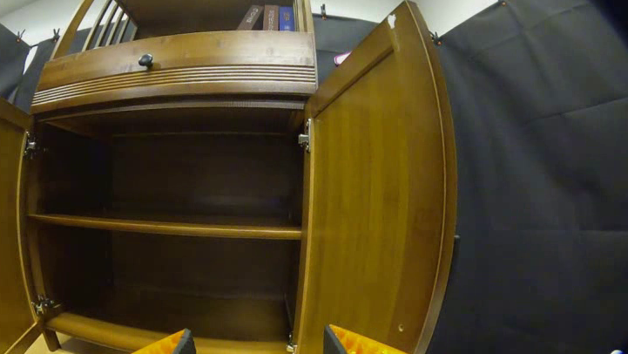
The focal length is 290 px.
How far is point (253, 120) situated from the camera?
55.2cm

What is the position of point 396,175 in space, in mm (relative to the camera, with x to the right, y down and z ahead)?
(59, -2, 192)

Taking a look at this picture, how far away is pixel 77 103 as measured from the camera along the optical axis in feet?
1.21

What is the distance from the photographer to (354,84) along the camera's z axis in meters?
0.26

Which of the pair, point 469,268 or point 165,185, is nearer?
point 165,185

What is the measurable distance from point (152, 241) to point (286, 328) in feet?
1.64

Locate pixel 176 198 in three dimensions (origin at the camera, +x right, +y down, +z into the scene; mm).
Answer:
(-391, 65, 722)

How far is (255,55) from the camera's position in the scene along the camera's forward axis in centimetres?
44.2

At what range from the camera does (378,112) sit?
21.8 centimetres

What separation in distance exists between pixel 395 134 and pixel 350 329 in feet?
0.64

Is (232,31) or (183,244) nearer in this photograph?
(232,31)

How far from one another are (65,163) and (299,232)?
0.60m

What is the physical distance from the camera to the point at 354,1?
4.002 ft

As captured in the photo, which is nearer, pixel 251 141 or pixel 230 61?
pixel 230 61

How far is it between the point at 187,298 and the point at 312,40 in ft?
2.65

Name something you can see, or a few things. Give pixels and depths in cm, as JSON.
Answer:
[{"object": "shoe cabinet", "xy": [183, 82], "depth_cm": 41.4}]

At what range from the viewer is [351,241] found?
260mm

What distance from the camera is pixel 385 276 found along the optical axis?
7.46 inches
